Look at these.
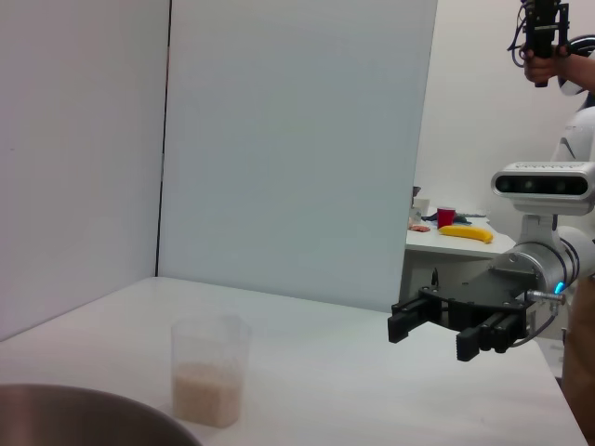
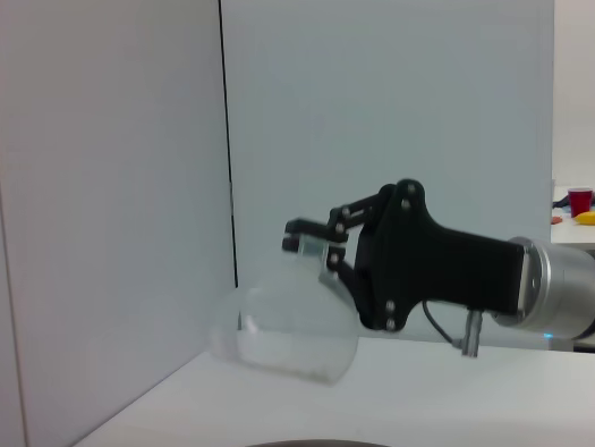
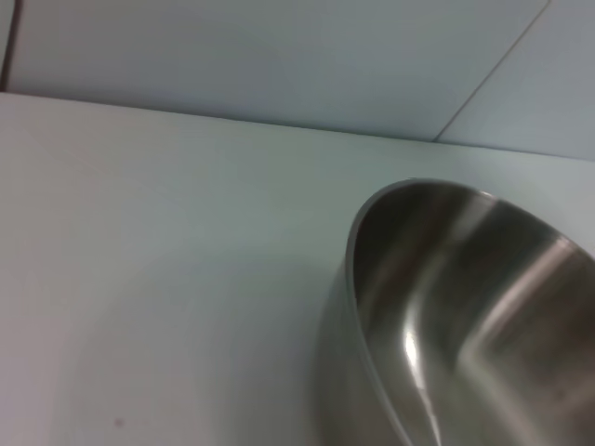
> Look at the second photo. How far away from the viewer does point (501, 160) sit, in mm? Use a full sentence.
Point (501, 160) appears at a camera distance of 805 millimeters.
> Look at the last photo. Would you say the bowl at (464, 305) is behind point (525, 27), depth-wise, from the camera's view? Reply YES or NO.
NO.
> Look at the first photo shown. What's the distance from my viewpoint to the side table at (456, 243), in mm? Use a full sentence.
The side table at (456, 243) lies at roughly 1791 millimeters from the camera.
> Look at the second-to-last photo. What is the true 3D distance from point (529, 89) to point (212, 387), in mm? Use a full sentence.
A straight line from point (529, 89) to point (212, 387) would be 482 millimeters long.
